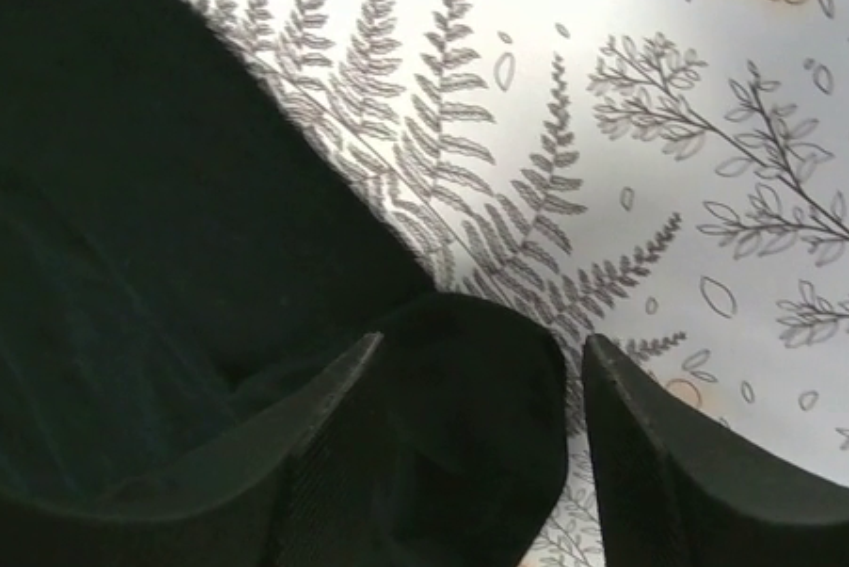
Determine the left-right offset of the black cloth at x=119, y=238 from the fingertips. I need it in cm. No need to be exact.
left: 11
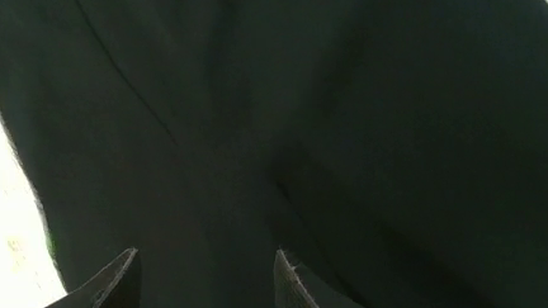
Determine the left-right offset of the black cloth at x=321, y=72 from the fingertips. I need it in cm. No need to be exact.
right: 5
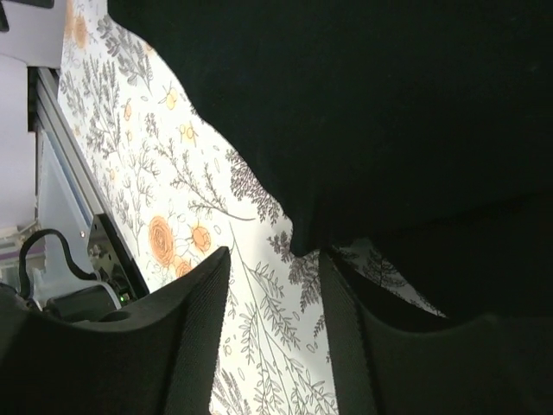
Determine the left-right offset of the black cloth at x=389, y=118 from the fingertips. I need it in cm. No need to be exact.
right: 4
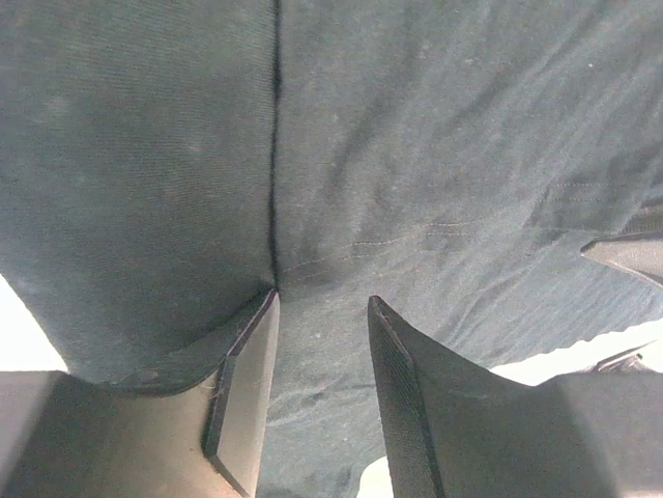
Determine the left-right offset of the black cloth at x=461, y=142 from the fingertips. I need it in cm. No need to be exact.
right: 5
